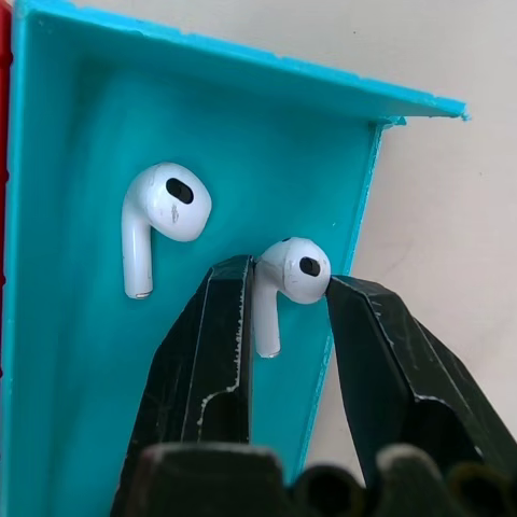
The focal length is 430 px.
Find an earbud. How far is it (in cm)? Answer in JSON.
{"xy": [168, 199], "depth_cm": 9.2}
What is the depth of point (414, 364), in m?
0.07
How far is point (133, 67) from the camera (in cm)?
9.1
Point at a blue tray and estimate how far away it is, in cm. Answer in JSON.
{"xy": [117, 96], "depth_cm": 9.3}
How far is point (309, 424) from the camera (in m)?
0.12
